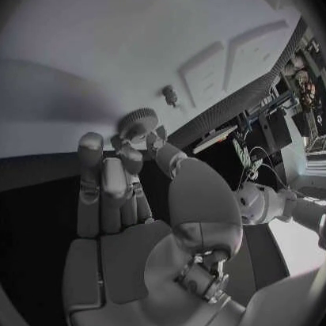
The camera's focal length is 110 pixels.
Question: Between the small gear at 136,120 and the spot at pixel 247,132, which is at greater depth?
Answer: the spot at pixel 247,132

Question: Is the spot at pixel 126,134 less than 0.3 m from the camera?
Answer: yes

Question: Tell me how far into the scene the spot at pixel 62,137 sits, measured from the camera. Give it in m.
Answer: 0.087 m

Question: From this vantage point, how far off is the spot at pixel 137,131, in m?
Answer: 0.135 m

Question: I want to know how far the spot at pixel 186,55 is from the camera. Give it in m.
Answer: 0.078 m

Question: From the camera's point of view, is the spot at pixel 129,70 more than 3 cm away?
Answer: yes

